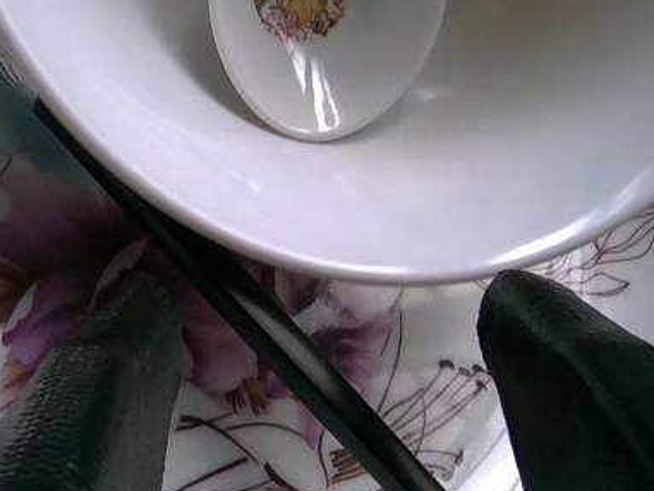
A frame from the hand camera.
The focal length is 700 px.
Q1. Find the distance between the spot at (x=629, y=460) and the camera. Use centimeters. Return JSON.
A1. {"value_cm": 6.7}

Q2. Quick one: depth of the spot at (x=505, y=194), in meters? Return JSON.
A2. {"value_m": 0.108}

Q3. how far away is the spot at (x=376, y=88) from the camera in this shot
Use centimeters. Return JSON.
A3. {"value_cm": 12.6}

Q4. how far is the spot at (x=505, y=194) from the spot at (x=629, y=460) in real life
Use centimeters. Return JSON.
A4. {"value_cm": 4.9}

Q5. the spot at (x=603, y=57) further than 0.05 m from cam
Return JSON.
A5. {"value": true}

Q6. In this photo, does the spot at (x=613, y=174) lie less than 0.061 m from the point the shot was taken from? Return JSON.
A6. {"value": false}

